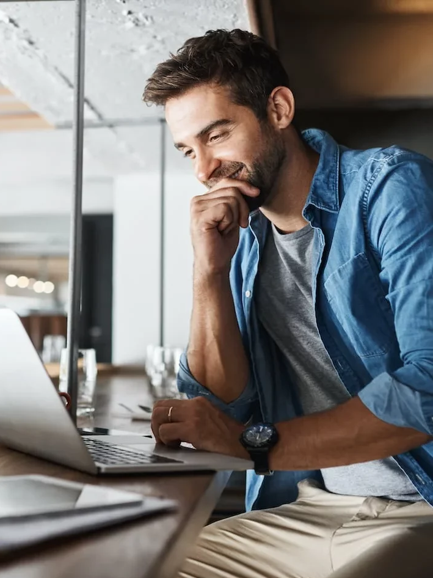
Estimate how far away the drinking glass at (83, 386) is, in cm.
192.6
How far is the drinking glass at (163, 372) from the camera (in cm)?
241.2
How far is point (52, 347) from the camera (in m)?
5.215
